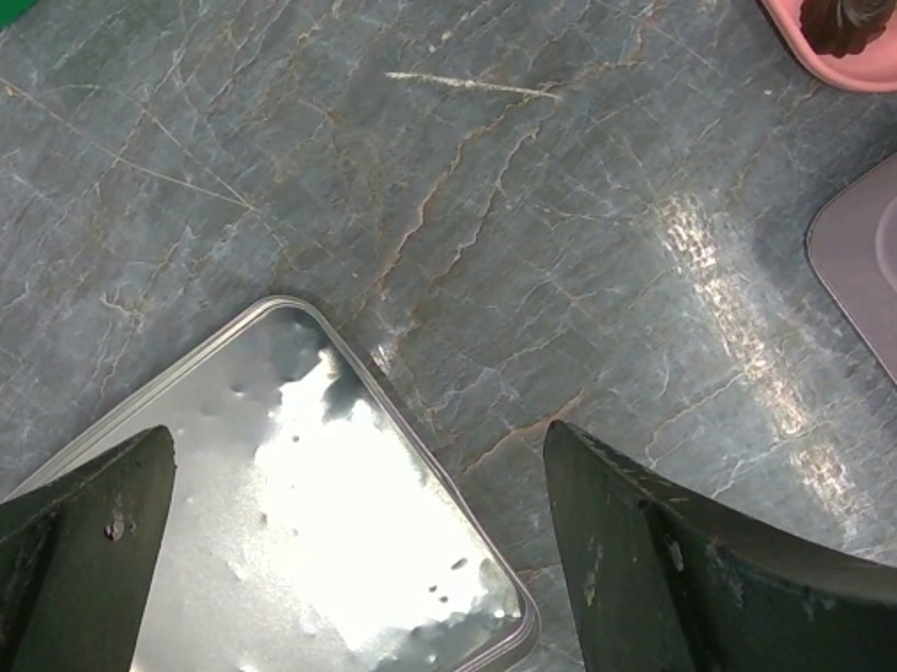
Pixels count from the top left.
Query: Given the gripper's current pointing direction, how far ahead of the fingertips is the dark chocolate in cm?
Result: About 15.8 centimetres.
Query: What lateral offset do the fingertips have to make up to be aligned with the dark chocolate in cm?
Result: Right 16.6 centimetres.
